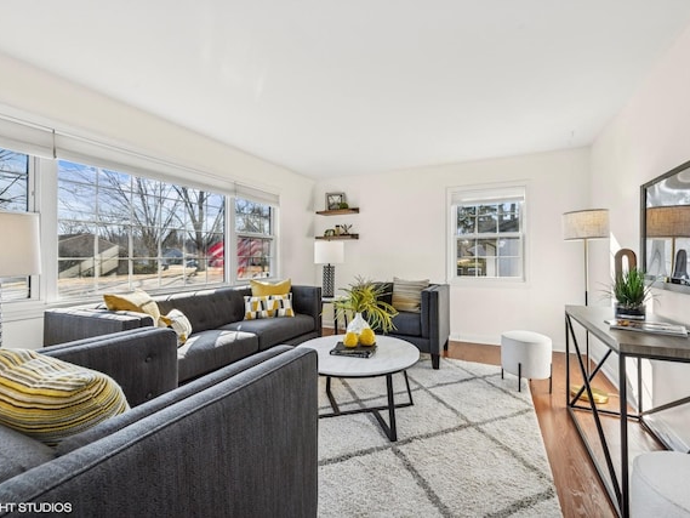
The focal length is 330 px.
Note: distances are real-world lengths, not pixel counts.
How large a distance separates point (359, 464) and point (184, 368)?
132cm

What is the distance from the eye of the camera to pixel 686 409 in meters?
1.68

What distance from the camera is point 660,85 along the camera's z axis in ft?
6.59

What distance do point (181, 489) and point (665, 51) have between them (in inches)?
122

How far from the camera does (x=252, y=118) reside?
2.99 m

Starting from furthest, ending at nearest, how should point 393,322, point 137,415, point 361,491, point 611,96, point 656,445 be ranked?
1. point 393,322
2. point 611,96
3. point 656,445
4. point 361,491
5. point 137,415

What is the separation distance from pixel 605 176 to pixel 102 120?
4359mm

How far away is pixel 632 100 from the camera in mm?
2437

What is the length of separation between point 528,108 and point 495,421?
245 centimetres

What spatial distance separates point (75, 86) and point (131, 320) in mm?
1776

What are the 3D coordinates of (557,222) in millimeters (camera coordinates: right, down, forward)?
(2464, -422, 3727)

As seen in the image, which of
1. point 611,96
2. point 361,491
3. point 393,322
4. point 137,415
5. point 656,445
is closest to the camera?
point 137,415

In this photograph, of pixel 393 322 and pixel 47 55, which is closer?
pixel 47 55

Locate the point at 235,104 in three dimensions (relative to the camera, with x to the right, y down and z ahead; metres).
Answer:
(-0.87, -1.25, 2.73)

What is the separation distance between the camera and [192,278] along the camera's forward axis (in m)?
3.61

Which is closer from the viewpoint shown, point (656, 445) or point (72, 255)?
point (656, 445)

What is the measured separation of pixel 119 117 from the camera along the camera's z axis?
108 inches

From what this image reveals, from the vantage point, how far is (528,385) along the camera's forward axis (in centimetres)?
271

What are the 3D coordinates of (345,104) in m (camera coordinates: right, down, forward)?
(0.01, -1.26, 2.71)

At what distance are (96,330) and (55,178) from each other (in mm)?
1235

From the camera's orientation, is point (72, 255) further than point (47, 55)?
Yes

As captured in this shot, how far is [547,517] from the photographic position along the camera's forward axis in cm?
135

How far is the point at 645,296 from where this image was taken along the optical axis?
196cm
